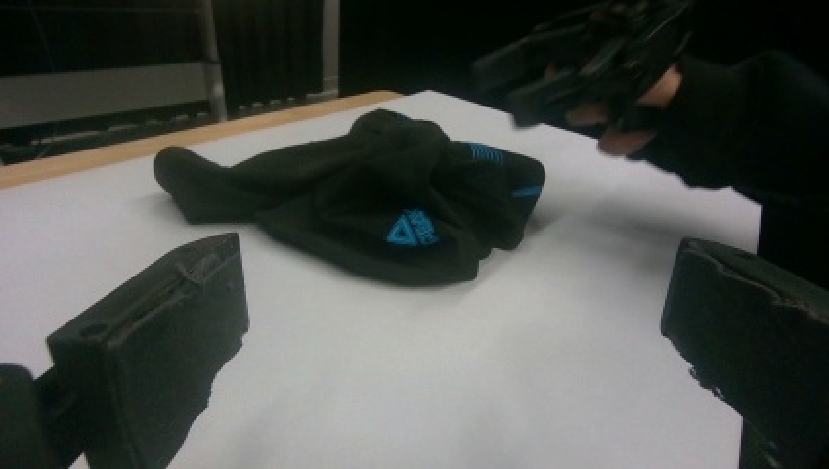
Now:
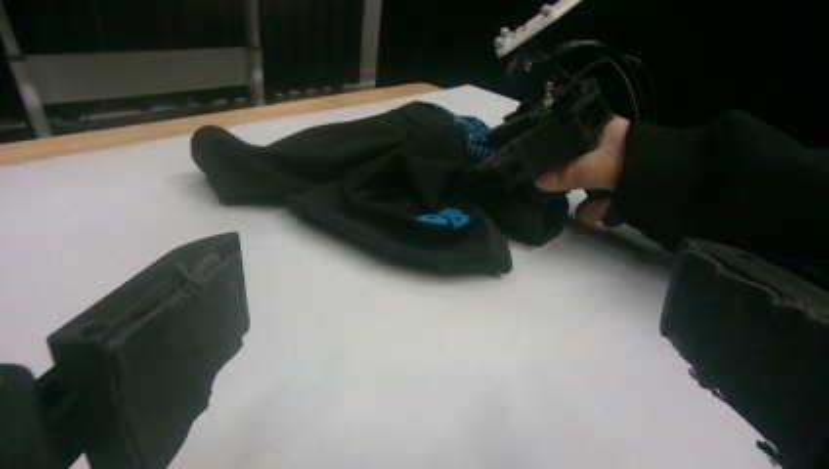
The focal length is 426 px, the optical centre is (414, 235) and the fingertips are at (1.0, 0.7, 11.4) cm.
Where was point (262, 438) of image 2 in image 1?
[258, 448]
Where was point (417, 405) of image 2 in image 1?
[405, 409]
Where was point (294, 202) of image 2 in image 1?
[263, 219]
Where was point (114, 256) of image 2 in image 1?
[82, 283]
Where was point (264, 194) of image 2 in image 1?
[232, 212]
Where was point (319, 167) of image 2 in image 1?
[285, 181]
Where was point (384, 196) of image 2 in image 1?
[353, 210]
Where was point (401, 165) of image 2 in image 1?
[369, 174]
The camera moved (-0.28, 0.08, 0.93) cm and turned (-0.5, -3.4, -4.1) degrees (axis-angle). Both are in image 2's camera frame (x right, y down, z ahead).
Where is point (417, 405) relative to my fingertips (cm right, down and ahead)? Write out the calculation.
Same point in image 1: (405, 409)
Lens distortion: small
Without the rotation = (405, 409) rotated by (0.5, 3.4, 4.1) degrees = (418, 404)
Disparity in x = 418 - 417 = 1 px, too small to triangulate
Estimated depth: about 19.8 cm
Right of the camera = (x - centre x) * depth / focal length = (417 - 414) * 19.8 / 426 = 0.1 cm
Down from the camera = (y - centre y) * depth / focal length = (405 - 235) * 19.8 / 426 = 7.9 cm
Offset = (right, down, depth) - fingertips = (0.1, 7.9, 19.8) - (1.0, 0.7, 11.4) = (-0.9, 7.2, 8.4) cm
Would closing now pinch that exact spot? no
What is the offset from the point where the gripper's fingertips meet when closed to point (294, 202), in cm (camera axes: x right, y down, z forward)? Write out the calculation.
Same point in image 1: (263, 219)
Lens distortion: small
Without the rotation = (263, 219) rotated by (0.5, 3.4, 4.1) degrees = (292, 206)
Disparity in y = 206 - 202 = 4 px, too small to triangulate
Estimated depth: about 31.2 cm
Right of the camera = (x - centre x) * depth / focal length = (294 - 414) * 31.2 / 426 = -8.8 cm
Down from the camera = (y - centre y) * depth / focal length = (202 - 235) * 31.2 / 426 = -2.4 cm
Offset = (right, down, depth) - fingertips = (-8.8, -2.4, 31.2) - (1.0, 0.7, 11.4) = (-9.8, -3.1, 19.8) cm
Would closing now pinch that exact spot? no
